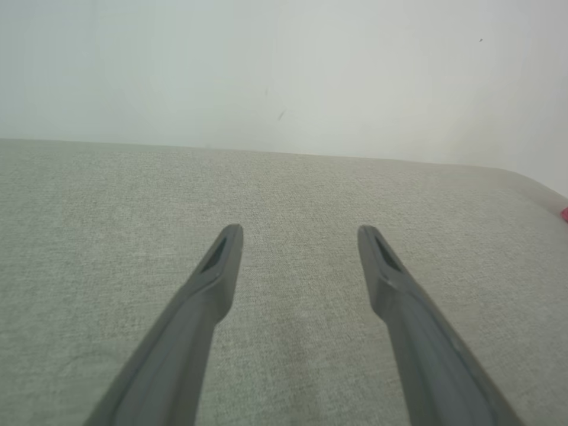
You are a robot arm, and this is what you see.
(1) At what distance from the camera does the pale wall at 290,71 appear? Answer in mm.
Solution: 486 mm
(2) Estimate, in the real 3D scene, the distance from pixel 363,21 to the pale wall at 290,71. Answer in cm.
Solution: 14.7 cm
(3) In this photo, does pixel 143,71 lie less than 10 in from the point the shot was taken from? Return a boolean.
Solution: False
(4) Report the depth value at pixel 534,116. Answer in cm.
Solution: 71.3 cm
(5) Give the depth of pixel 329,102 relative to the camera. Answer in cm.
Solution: 53.6 cm
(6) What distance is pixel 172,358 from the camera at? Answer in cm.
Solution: 6.1 cm
